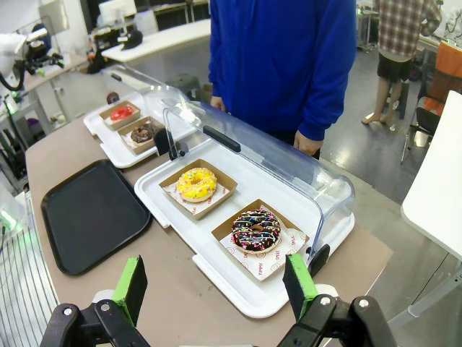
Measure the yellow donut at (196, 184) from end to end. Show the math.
Physical size ≈ 9.2 cm
Edges: (177, 185), (216, 185)
Apparent size = 216 - 177 = 39 px
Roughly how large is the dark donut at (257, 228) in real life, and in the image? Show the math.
Physical size ≈ 8.9 cm
Edges: (232, 230), (280, 230)
Apparent size = 280 - 232 = 48 px
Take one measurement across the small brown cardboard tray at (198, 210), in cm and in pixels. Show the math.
Physical size ≈ 12.6 cm
Edges: (177, 203), (220, 170)
Apparent size = sqrt((220 - 177)^2 + (203 - 170)^2) = 54 px
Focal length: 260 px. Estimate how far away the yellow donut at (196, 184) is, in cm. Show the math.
Depth = focal length * physical size / apparent size = 260 * 9.2 / 39 = 61.3 cm
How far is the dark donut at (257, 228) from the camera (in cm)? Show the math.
Depth = focal length * physical size / apparent size = 260 * 8.9 / 48 = 48.2 cm
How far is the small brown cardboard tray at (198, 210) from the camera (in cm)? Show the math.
Depth = focal length * physical size / apparent size = 260 * 12.6 / 54 = 60.7 cm
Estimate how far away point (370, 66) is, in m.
3.38
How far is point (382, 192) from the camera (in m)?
1.62
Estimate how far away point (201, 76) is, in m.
2.61
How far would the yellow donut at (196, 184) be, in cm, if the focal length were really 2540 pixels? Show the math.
Depth = focal length * physical size / apparent size = 2540 * 9.2 / 39 = 599.2 cm
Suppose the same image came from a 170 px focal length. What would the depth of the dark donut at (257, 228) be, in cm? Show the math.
Depth = focal length * physical size / apparent size = 170 * 8.9 / 48 = 31.5 cm
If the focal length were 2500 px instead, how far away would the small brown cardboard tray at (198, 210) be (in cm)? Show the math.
Depth = focal length * physical size / apparent size = 2500 * 12.6 / 54 = 583.3 cm
